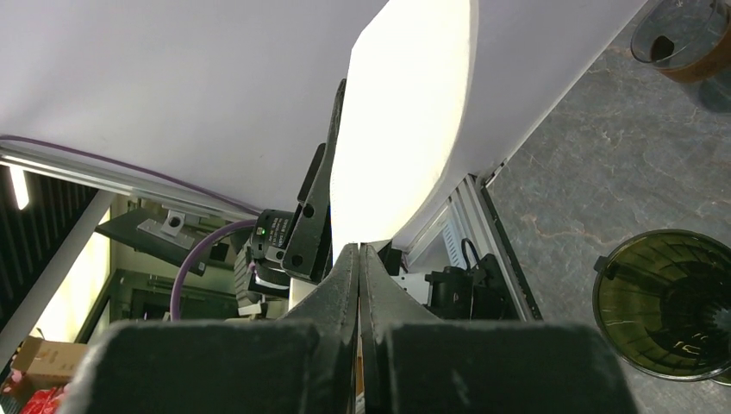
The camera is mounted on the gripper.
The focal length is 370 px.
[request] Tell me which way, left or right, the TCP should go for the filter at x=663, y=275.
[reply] Right
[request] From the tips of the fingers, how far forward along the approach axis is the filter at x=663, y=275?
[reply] 7 centimetres
